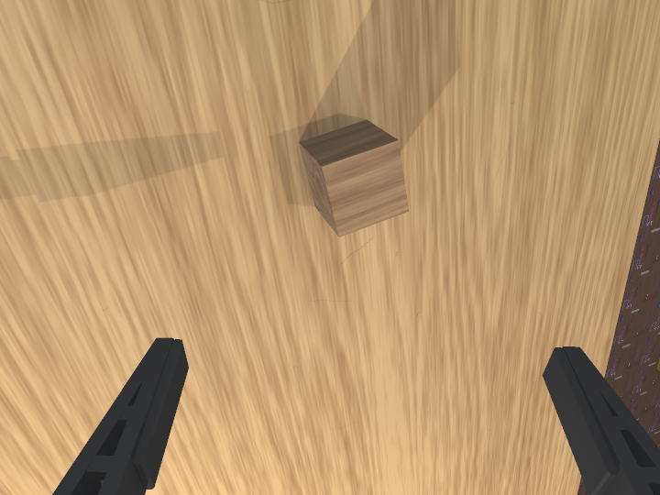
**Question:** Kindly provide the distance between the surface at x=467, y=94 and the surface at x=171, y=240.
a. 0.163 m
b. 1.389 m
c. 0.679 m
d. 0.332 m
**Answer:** a

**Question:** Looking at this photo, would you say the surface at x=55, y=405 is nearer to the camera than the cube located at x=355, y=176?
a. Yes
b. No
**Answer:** b

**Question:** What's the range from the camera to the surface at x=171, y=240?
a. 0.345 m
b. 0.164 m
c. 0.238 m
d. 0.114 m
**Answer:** c

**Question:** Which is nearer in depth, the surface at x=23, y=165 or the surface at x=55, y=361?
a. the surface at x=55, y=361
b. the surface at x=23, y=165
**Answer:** b

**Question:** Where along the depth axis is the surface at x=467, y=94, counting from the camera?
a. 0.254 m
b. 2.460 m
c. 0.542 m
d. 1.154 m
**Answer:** a

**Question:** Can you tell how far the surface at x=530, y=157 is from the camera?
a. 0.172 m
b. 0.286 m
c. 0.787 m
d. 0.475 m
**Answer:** b

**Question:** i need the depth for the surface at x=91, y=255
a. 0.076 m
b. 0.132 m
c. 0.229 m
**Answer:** c

